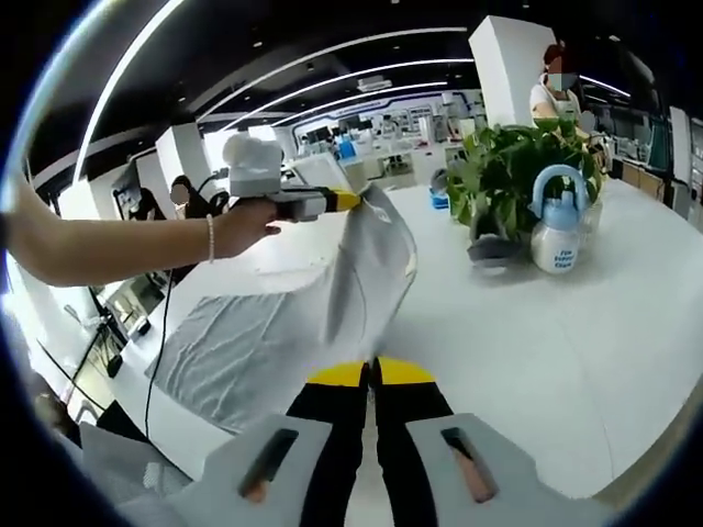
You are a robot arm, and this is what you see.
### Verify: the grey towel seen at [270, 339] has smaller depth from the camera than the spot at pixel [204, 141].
yes

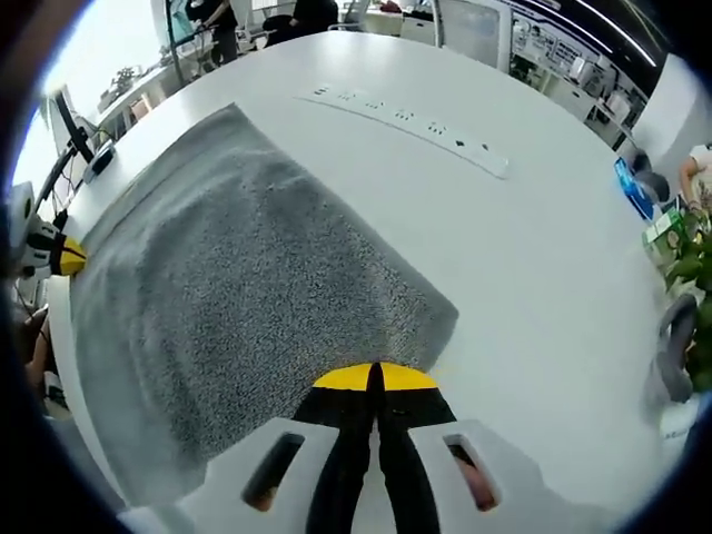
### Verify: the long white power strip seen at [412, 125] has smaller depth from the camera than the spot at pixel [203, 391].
no

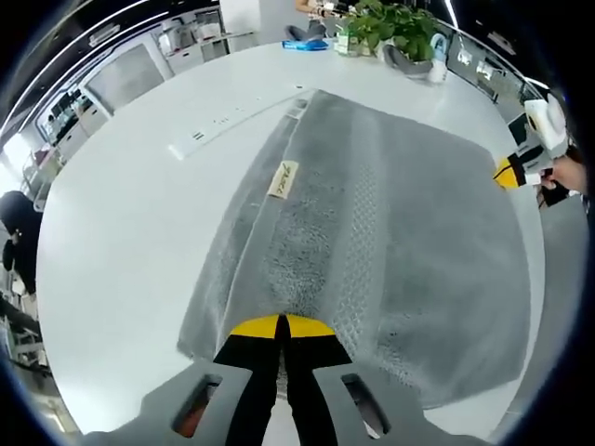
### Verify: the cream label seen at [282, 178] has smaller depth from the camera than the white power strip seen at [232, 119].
yes

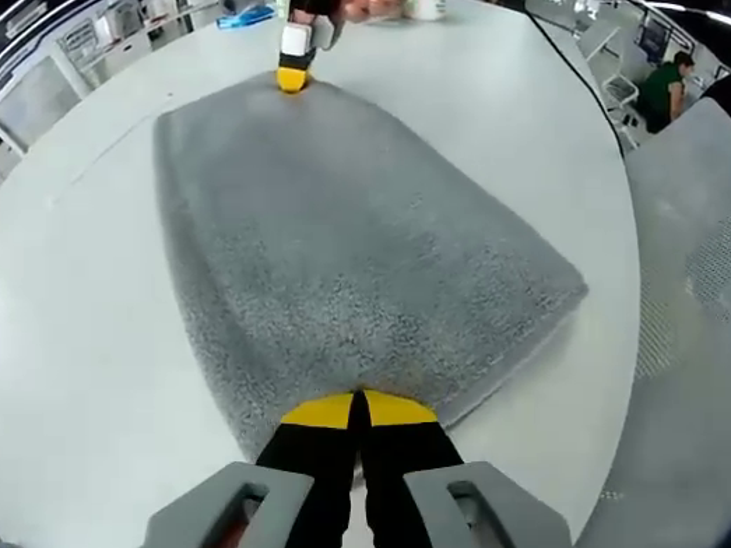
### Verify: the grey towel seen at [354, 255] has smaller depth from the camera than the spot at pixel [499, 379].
no

